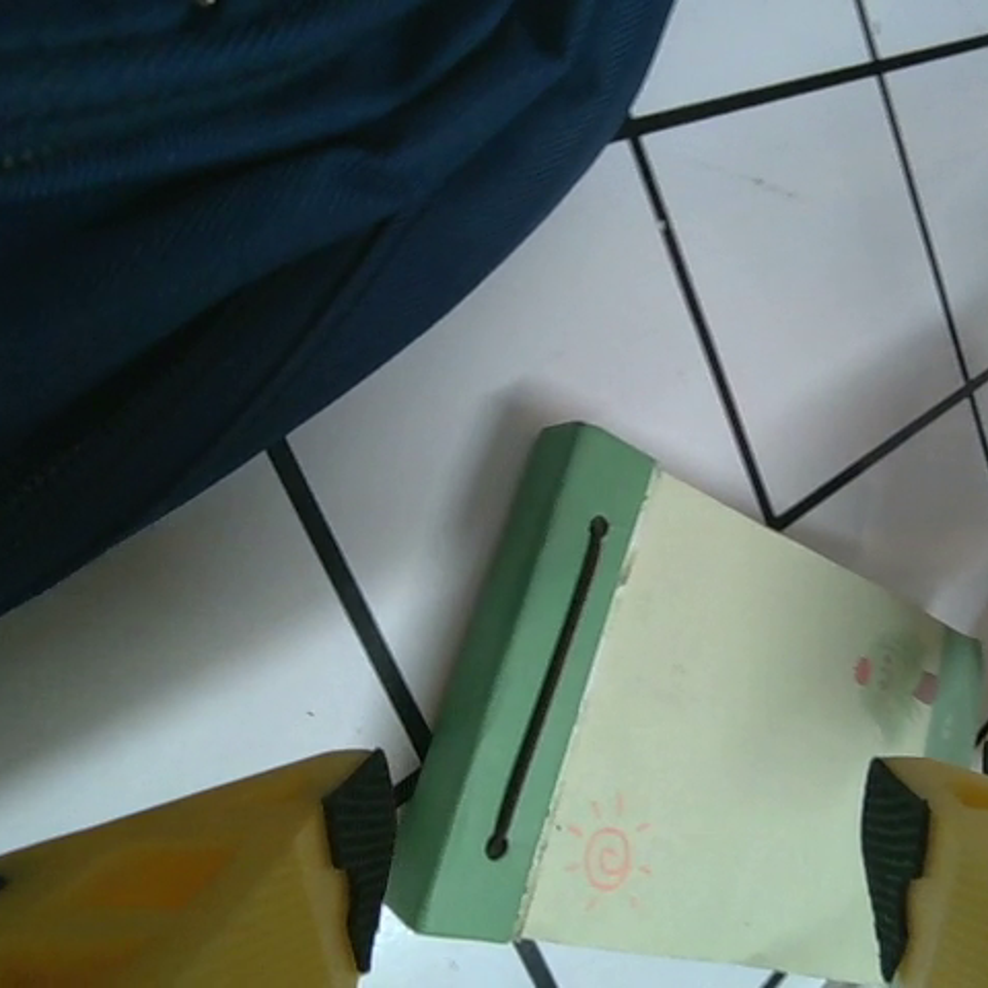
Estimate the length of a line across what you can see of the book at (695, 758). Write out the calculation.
Actual size ≈ 9.0 cm
Opposite edges: (627, 950), (776, 533)
Apparent size = √((776 − 627)² + (950 − 533)²) = 443 px
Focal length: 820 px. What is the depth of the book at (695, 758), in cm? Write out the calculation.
Distance from the camera = focal length × actual size / apparent size = 820 × 9.0 / 443 = 16.7 cm
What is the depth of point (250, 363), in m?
0.10
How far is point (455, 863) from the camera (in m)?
0.14
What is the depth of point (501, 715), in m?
0.14
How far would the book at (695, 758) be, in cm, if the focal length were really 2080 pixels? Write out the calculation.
Distance from the camera = focal length × actual size / apparent size = 2080 × 9.0 / 443 = 42.3 cm
